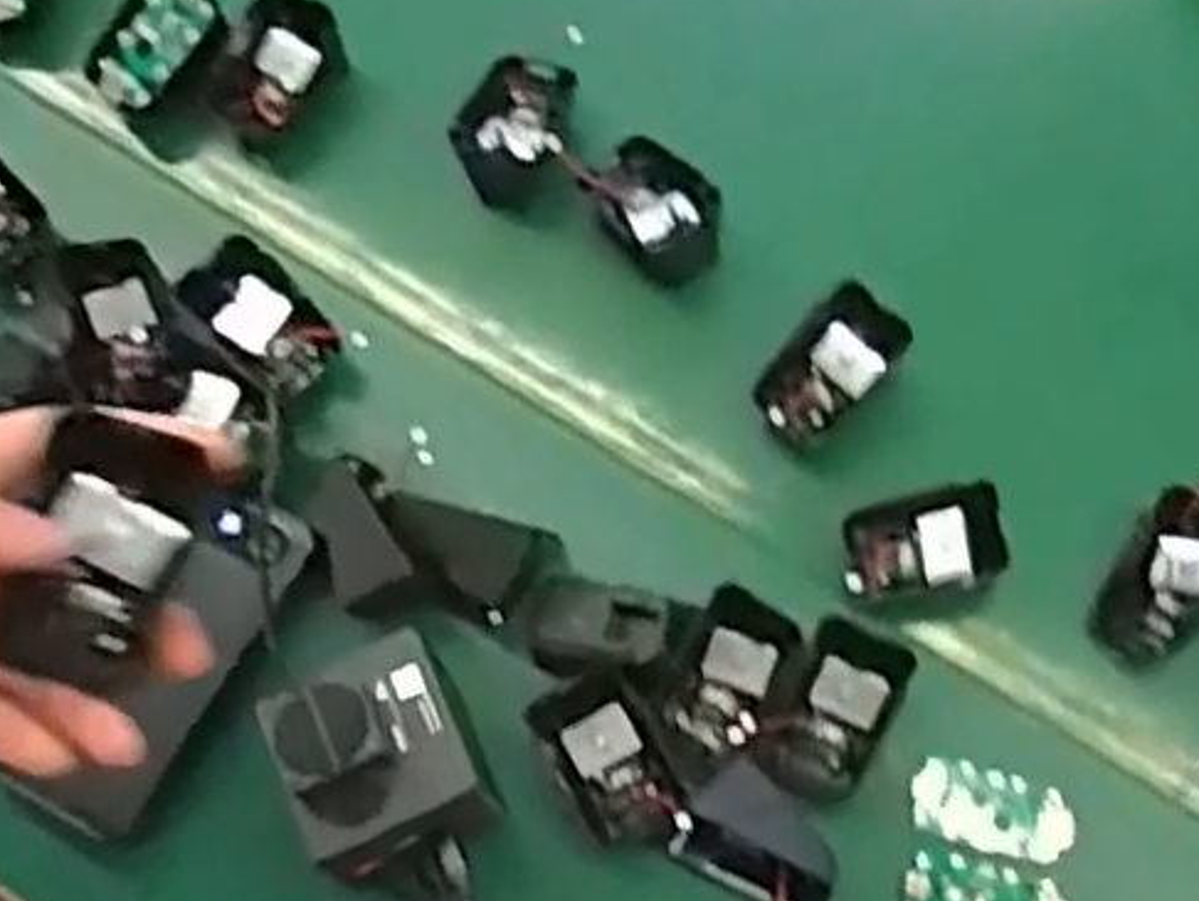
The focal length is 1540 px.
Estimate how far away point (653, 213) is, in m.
0.679
